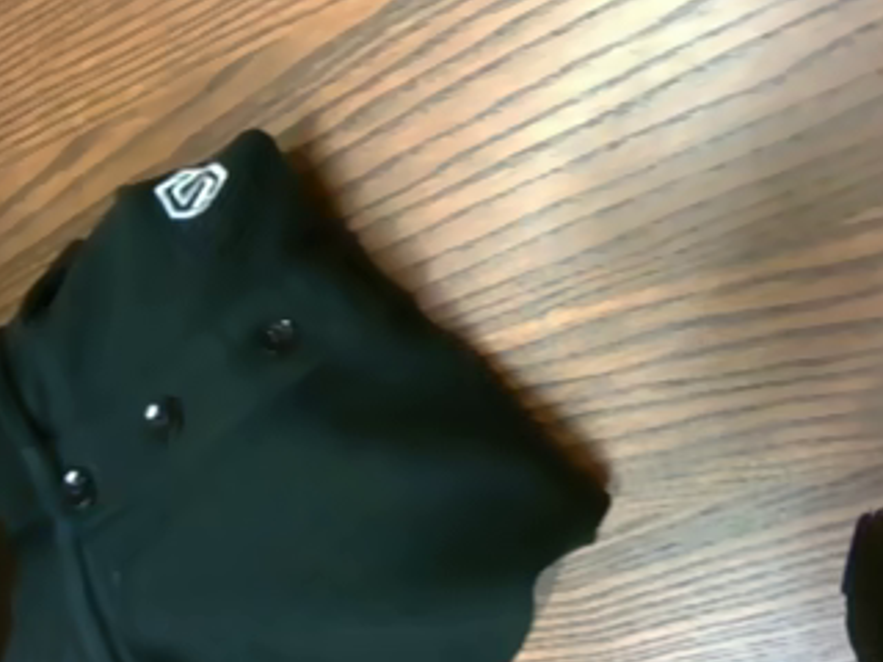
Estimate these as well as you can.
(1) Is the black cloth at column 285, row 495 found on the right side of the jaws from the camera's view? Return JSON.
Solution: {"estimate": false}
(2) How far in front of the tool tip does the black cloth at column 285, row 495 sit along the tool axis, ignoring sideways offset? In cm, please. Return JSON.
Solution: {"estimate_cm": 13.7}
